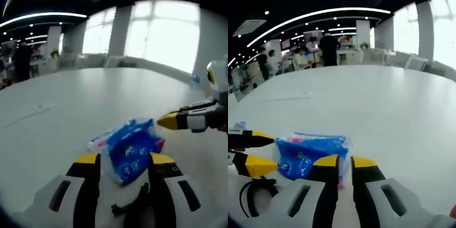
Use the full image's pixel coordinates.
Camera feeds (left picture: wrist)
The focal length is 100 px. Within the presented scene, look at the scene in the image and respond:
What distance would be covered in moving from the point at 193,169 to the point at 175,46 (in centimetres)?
218.5

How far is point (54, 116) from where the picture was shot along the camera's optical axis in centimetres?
24.6

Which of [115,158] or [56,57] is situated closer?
[115,158]

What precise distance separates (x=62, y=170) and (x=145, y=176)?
13.7cm

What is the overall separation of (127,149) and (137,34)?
105.00 inches

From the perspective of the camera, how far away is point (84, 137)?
0.200 meters

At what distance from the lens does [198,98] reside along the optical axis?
0.597 meters

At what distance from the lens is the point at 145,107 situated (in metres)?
0.339

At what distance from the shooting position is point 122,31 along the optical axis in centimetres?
205.8

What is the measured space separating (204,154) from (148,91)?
1.379 ft

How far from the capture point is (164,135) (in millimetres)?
229

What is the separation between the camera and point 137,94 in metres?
0.447

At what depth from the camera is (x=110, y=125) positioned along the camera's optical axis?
0.804 feet

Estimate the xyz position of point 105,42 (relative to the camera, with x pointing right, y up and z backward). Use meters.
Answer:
(-0.321, 2.272, -2.630)

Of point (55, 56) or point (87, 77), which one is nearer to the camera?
point (87, 77)

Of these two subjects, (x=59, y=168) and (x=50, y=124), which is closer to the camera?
(x=59, y=168)

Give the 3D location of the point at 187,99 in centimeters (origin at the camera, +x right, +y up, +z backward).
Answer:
(46.6, 8.7, -51.0)
